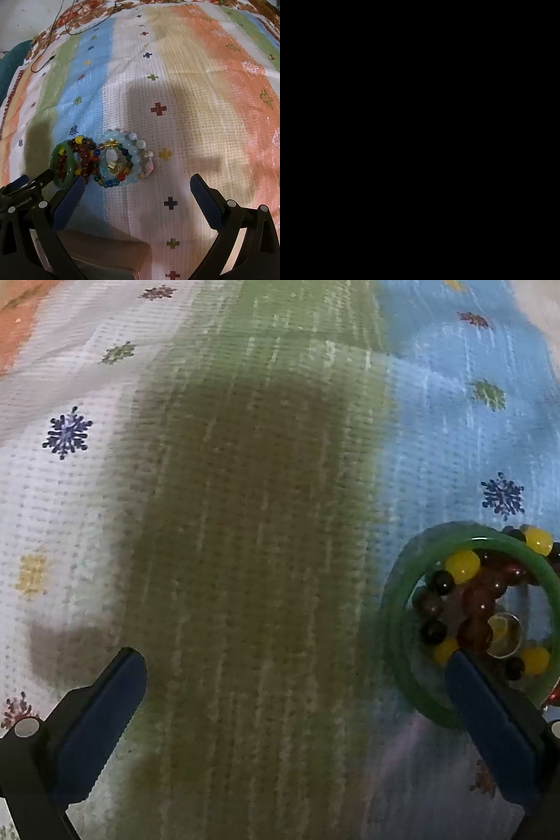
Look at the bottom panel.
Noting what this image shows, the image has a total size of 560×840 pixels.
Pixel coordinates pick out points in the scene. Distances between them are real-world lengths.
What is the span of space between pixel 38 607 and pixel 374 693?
12.4cm

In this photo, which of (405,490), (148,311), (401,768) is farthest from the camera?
(148,311)

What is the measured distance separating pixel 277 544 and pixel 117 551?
57 mm

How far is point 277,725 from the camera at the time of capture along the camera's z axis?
0.366ft

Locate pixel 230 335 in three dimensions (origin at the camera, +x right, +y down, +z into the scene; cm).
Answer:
(-2.5, -10.6, 15.2)

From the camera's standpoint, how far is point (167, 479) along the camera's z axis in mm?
129

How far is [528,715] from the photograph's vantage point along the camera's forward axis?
67 mm

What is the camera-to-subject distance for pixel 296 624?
0.398 feet

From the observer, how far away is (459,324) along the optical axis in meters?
0.162

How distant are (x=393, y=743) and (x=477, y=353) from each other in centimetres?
19.2

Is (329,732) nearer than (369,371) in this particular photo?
Yes

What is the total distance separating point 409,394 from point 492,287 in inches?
6.08

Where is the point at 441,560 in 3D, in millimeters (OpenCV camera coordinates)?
(59, 0, 128)

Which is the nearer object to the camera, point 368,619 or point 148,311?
point 368,619

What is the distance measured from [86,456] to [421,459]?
0.134m

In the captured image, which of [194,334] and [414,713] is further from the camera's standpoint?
[194,334]

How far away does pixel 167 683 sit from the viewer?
0.370 ft

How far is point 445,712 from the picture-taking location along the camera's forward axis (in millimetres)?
112

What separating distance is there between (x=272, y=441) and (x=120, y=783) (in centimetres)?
13.7

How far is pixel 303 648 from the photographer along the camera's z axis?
4.69 inches

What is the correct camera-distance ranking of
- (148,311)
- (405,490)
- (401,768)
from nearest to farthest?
(401,768) < (405,490) < (148,311)

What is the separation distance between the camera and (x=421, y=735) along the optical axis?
0.113 m

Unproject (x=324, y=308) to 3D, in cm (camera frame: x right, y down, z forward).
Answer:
(2.2, -13.2, 16.2)
